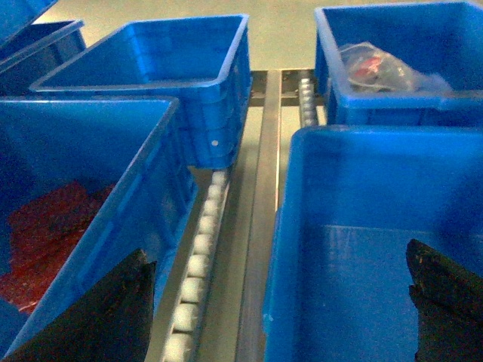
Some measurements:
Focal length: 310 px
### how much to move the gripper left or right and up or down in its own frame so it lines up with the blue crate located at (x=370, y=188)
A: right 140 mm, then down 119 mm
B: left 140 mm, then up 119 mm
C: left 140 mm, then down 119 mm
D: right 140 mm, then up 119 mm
A

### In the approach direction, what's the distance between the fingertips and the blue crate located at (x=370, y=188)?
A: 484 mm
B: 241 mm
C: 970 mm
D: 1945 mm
B

